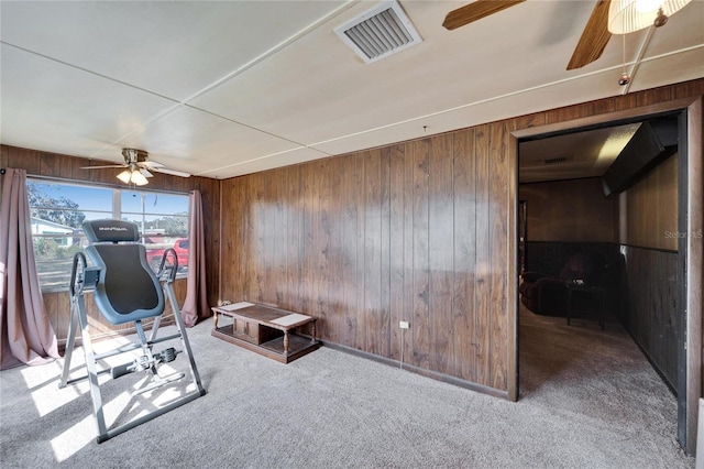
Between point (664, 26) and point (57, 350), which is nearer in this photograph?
point (664, 26)

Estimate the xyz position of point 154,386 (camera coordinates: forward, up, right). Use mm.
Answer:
(2510, -1327, -1719)

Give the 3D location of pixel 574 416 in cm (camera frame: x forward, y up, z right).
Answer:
(225, -142, 174)

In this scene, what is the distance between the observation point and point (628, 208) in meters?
4.45

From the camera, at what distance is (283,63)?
1.65 meters

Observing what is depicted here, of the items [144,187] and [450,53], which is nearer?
[450,53]

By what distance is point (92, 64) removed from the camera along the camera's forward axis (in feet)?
5.49

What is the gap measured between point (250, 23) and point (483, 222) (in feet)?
7.45

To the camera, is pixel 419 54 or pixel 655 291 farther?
pixel 655 291

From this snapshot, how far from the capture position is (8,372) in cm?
299

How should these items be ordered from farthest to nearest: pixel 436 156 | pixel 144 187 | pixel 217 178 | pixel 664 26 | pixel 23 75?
pixel 217 178 → pixel 144 187 → pixel 436 156 → pixel 23 75 → pixel 664 26

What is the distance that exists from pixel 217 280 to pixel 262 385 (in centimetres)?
303

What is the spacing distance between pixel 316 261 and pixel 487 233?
218 cm

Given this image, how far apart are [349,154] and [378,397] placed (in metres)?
2.63

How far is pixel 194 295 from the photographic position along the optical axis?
4.71 m

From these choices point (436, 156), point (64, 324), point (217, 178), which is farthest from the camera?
point (217, 178)

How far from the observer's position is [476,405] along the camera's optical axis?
2.41 m

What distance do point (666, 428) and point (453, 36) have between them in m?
3.06

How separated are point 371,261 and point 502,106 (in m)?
1.97

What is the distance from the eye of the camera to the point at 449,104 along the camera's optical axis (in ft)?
7.25

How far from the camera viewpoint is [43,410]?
2363 millimetres

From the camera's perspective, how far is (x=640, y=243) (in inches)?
148

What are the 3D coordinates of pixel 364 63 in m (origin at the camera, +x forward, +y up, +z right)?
(1.66, 0.99, 0.07)
